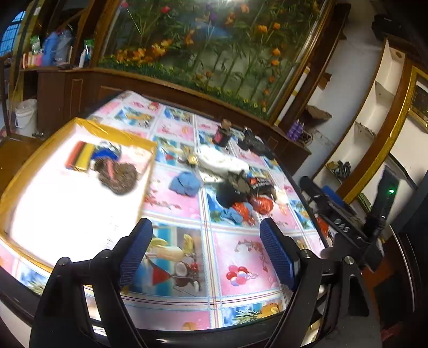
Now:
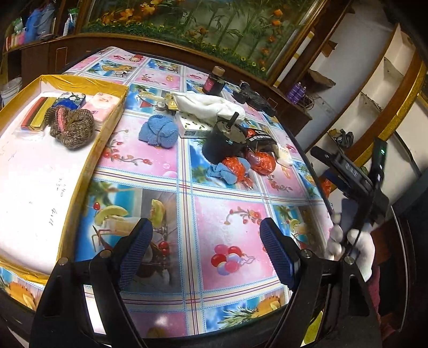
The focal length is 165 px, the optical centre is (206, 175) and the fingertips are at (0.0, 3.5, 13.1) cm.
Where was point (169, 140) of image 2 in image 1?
[194, 191]
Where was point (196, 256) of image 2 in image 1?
[216, 272]
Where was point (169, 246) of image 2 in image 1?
[198, 265]
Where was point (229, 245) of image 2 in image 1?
[239, 265]
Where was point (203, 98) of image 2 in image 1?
[217, 156]
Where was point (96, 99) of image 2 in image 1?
[133, 152]
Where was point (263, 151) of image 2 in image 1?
[263, 194]
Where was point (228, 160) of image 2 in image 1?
[236, 205]
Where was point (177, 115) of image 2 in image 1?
[197, 169]
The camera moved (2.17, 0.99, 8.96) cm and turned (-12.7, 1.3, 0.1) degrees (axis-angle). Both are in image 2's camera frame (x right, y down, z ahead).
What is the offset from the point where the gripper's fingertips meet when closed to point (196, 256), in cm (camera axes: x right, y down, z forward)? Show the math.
Match in image 1: (216, 272)
Lens distortion: too large to triangulate
Depth by eye ≈ 17.0 cm
Right of the camera ≈ -1.1 cm
Down from the camera ≈ 9.1 cm
From the fingertips = (right, down, depth) - fingertips = (-1.1, 9.1, 17.0) - (0.0, 3.5, 13.1) = (-1.1, 5.6, 3.9) cm
Would the fingertips close on that exact spot? no
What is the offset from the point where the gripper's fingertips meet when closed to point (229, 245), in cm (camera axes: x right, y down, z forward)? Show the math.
Match in image 1: (239, 265)
Lens distortion: too large to triangulate
Depth by eye ≈ 19.5 cm
Right of the camera ≈ 3.0 cm
Down from the camera ≈ 8.9 cm
From the fingertips = (right, down, depth) - fingertips = (3.0, 8.9, 19.5) - (0.0, 3.5, 13.1) = (3.0, 5.4, 6.4) cm
Would the fingertips close on that exact spot? no
